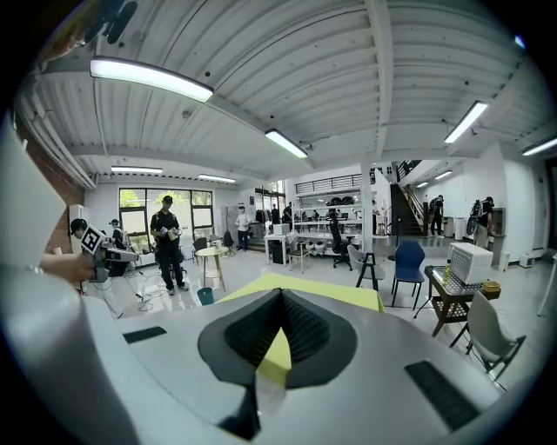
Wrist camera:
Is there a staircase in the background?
Yes, there is
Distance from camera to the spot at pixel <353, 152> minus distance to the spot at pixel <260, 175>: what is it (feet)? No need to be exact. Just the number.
-7
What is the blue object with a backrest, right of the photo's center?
A chair
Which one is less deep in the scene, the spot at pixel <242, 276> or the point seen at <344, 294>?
point seen at <344, 294>
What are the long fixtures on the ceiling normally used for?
Lighting the room
